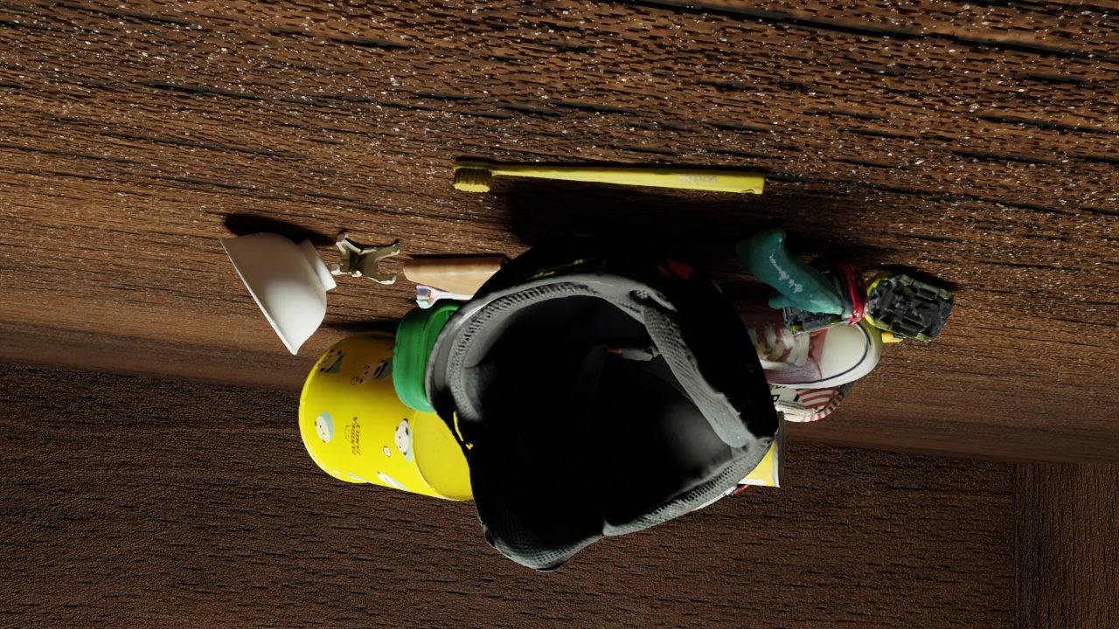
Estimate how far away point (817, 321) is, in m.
0.634
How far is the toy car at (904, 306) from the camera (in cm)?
67.1
